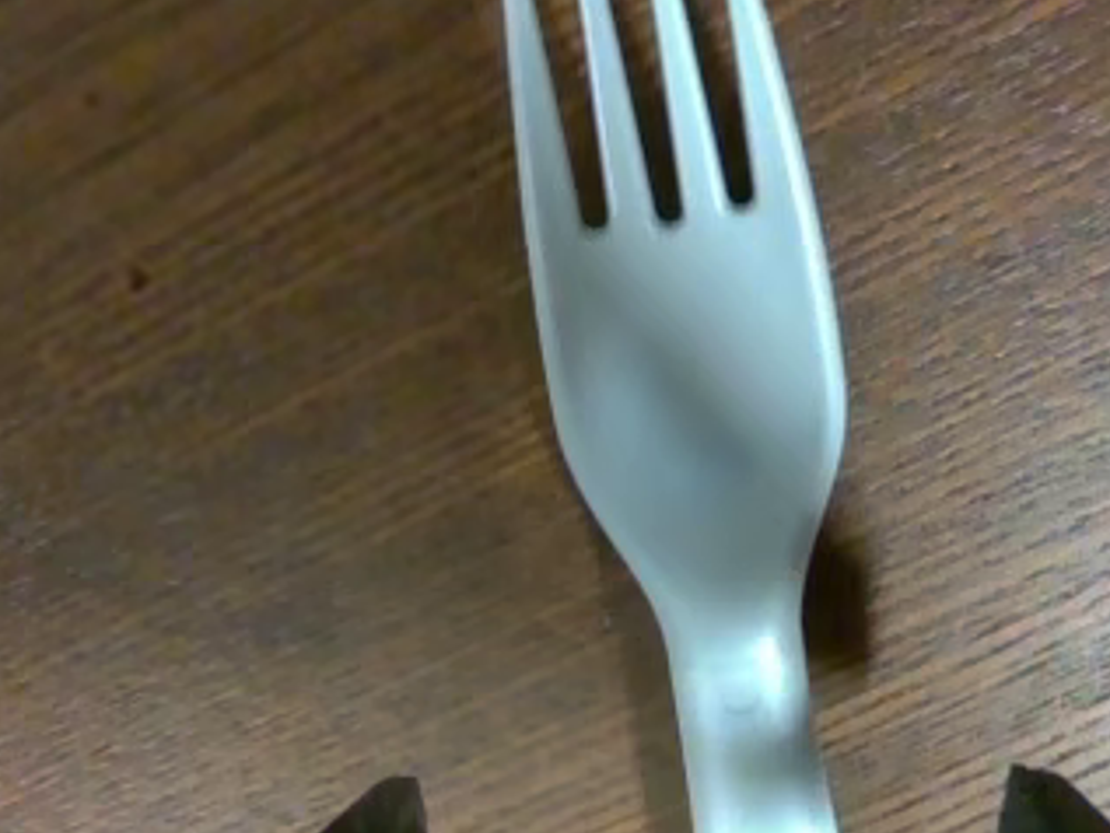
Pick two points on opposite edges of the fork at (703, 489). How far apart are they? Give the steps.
Real span ≈ 2.2 cm
Opposite edges: (594, 509), (836, 466)
Span in pixels = √((836 − 594)² + (509 − 466)²) = 246 px
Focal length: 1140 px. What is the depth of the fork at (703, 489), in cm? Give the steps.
Distance = focal length × real span / span in pixels = 1140 × 2.2 / 246 = 10.2 cm
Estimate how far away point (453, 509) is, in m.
0.109
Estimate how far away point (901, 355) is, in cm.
10.4
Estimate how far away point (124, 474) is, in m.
0.109
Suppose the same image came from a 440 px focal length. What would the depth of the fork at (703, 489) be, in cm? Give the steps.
Distance = focal length × real span / span in pixels = 440 × 2.2 / 246 = 3.9 cm
